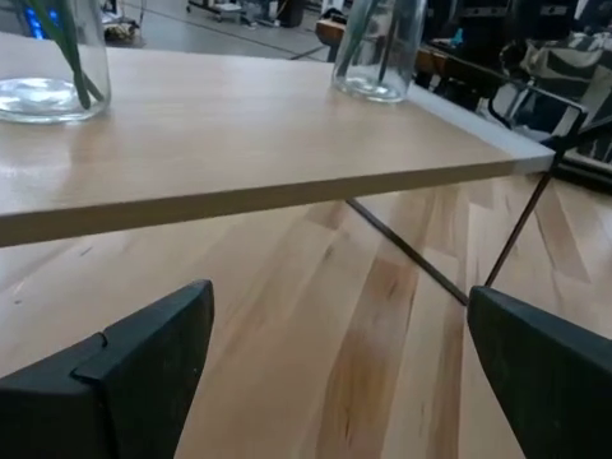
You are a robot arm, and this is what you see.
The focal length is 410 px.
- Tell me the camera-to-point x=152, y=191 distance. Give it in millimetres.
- 150 millimetres
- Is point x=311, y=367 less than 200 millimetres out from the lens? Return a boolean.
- false
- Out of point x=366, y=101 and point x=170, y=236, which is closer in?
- point x=366, y=101
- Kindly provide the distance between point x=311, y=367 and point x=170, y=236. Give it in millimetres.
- 179 millimetres
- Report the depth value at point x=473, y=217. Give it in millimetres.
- 507 millimetres
